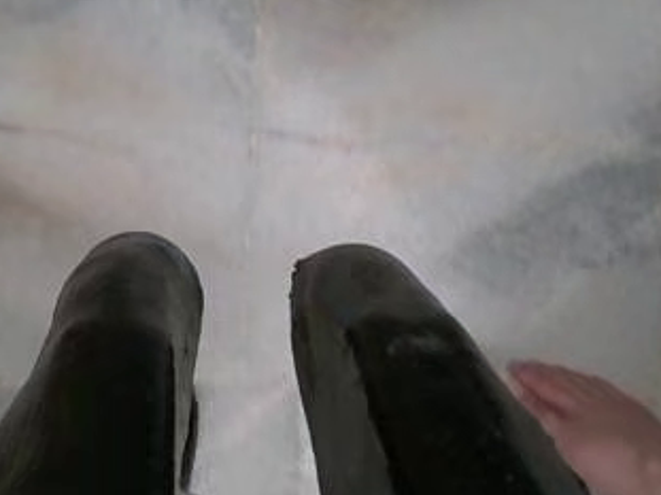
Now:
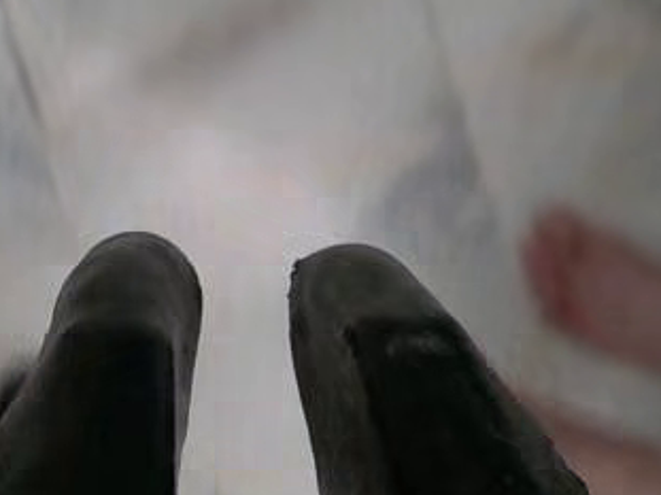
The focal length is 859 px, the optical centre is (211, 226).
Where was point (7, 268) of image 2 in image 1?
[184, 113]
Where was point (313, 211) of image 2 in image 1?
[492, 167]
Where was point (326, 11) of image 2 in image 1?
out of view
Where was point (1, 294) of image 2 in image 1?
[169, 134]
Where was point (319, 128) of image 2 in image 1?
[527, 91]
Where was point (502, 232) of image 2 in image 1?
out of view
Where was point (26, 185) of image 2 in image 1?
[230, 42]
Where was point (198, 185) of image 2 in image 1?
[391, 102]
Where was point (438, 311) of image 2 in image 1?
on the gripper
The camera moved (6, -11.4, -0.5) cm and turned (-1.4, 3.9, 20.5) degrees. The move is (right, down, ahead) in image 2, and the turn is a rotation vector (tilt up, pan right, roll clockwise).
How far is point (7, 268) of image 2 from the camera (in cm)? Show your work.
Match in image 1: (184, 113)
Lens distortion: small
Corrected for the turn = (184, 113) rotated by (1.4, -3.9, -20.5) degrees = (84, 118)
Disparity in y = 118 − 268 = -150 px
Pixels from centre = 118 − 226 = -108 px
Depth = (focal length × move down − pixels from centre × move ahead) / disparity = (859 × (-11.4) − (-108) × (-0.5)) / (-150) = (-9792.6 − 54) / (-150) = -9846.6 / (-150) = 65.6 cm
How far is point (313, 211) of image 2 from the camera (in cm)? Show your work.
Match in image 1: (492, 167)
Lens distortion: small
Corrected for the turn = (492, 167) rotated by (1.4, -3.9, -20.5) degrees = (389, 64)
Disparity in y = 64 − 211 = -147 px
Pixels from centre = 64 − 226 = -162 px
Depth = (focal length × move down − pixels from centre × move ahead) / disparity = (859 × (-11.4) − (-162) × (-0.5)) / (-147) = (-9792.6 − 81) / (-147) = -9873.6 / (-147) = 67.2 cm
